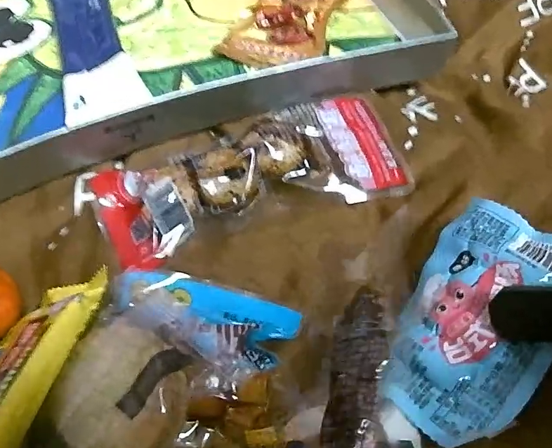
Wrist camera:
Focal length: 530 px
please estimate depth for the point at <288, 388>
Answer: I'd say 179 millimeters.
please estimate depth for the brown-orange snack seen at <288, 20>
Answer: I'd say 303 millimeters.
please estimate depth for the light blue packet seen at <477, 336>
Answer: I'd say 168 millimeters.
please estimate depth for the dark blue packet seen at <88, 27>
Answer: I'd say 300 millimeters.
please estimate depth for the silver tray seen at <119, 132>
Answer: I'd say 237 millimeters.
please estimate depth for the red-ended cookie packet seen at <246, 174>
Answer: I'd say 240 millimeters.
